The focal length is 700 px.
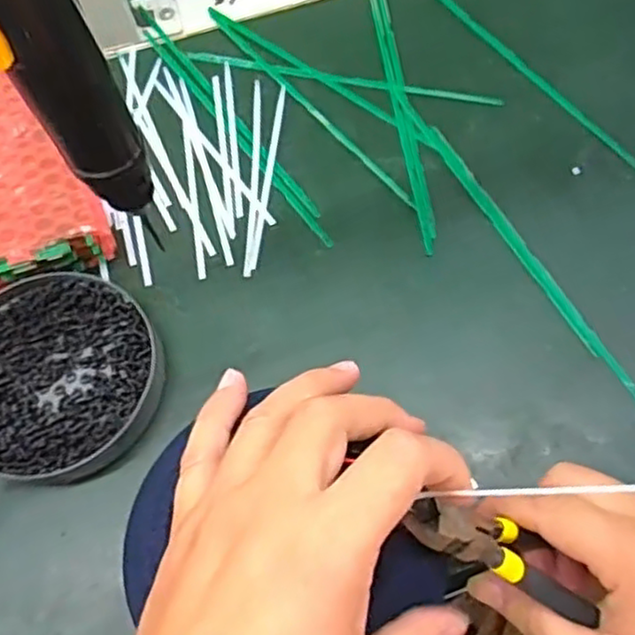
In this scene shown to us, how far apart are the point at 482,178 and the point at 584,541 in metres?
0.238

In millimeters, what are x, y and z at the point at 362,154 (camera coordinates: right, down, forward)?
(30, -102, 441)

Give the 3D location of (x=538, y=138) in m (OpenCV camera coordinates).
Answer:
(0.141, -0.113, 0.436)

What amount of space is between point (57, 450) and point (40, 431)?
14 mm

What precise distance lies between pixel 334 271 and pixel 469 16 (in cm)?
21.4

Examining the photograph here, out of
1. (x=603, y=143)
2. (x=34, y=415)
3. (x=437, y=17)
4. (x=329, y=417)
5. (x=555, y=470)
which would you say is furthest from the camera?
(x=437, y=17)

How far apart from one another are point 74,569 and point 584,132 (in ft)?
1.275

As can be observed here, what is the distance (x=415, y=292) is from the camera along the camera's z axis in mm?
399

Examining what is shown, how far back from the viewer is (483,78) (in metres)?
0.456

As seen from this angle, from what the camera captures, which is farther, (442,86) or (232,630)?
(442,86)

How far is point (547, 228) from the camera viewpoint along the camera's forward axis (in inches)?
15.98

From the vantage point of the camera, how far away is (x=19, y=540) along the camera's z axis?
1.256 feet

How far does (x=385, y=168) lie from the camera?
435 millimetres

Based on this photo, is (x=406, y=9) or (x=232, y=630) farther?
(x=406, y=9)

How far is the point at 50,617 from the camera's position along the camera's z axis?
360 mm

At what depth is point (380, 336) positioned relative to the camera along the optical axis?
393 millimetres

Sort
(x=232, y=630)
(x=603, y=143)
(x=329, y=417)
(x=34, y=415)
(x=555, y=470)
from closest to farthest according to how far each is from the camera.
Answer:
(x=232, y=630)
(x=329, y=417)
(x=555, y=470)
(x=34, y=415)
(x=603, y=143)

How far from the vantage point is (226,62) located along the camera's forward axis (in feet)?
1.578

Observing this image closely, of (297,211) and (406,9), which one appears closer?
(297,211)

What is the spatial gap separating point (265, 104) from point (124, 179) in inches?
6.70

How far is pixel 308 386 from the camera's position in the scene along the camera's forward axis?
0.273m

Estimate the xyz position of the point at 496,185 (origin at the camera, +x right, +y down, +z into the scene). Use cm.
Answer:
(11.1, -8.0, 42.3)

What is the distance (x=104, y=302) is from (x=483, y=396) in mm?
215
